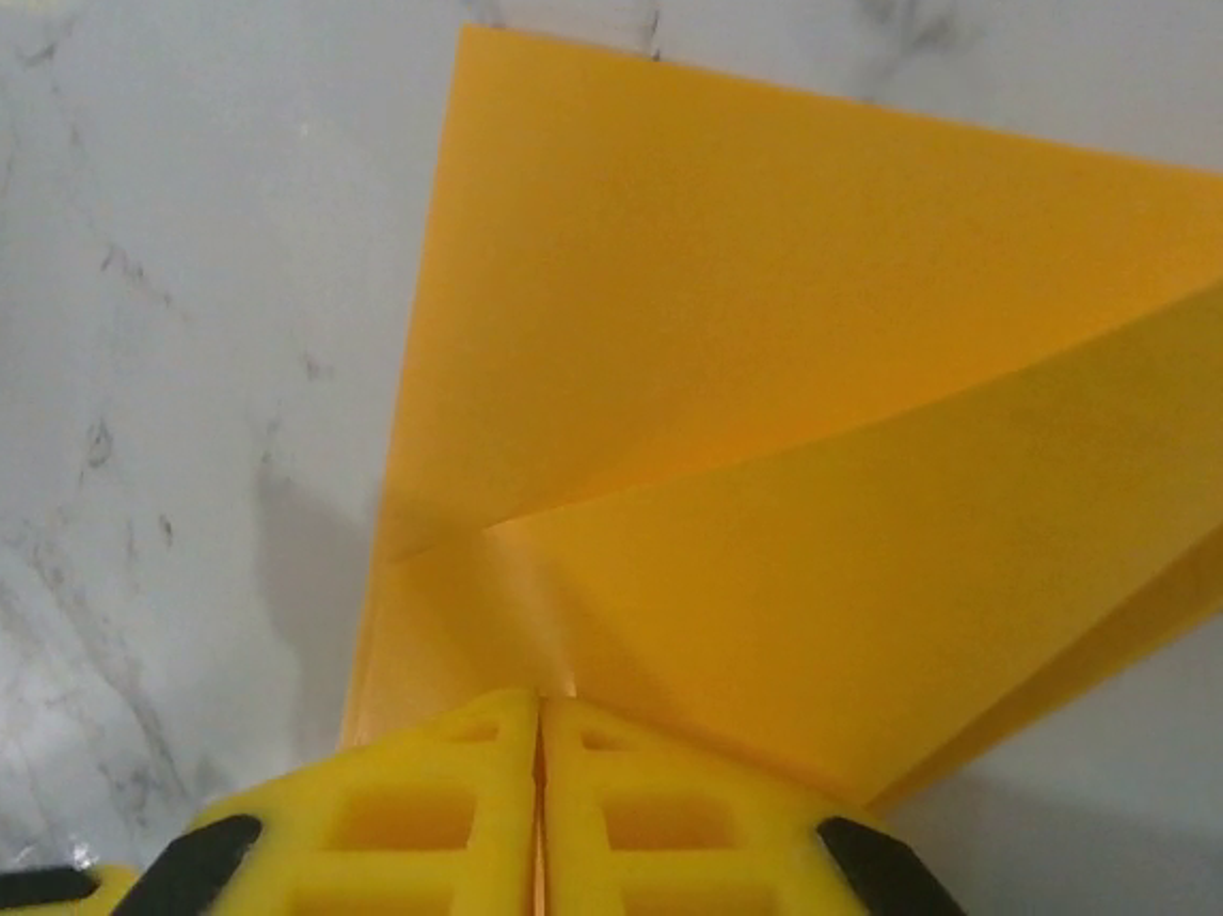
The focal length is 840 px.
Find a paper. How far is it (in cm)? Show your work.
Location: (807, 451)
Opposite edges: (766, 763), (874, 110)
Size in pixels = √((874 - 766)² + (763 - 110)²) = 662 px
Physical size ≈ 5.5 cm
Distance from the camera = focal length × physical size / size in pixels = 840 × 5.5 / 662 = 7.0 cm
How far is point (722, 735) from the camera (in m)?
0.077
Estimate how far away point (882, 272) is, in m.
0.062
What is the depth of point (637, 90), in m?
0.073
